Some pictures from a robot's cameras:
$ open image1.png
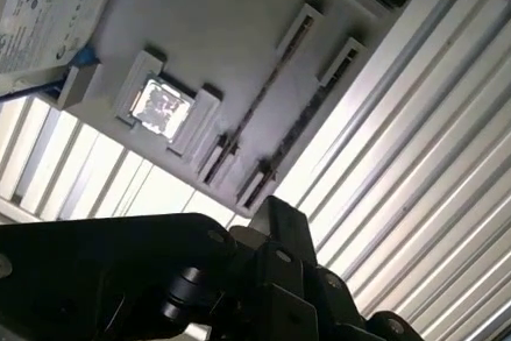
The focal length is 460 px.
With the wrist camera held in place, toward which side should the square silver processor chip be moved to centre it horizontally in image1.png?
right
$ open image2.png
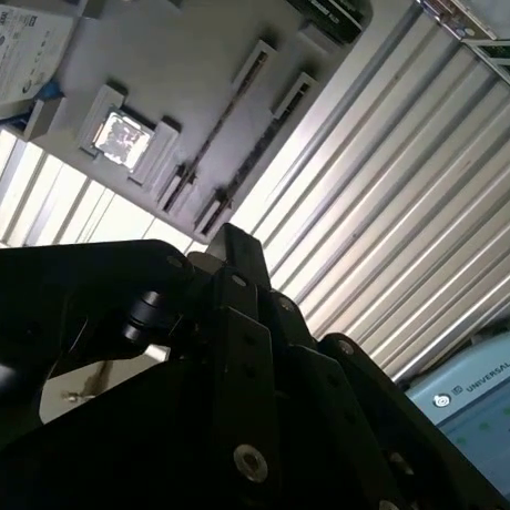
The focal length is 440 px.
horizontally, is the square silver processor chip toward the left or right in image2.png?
left
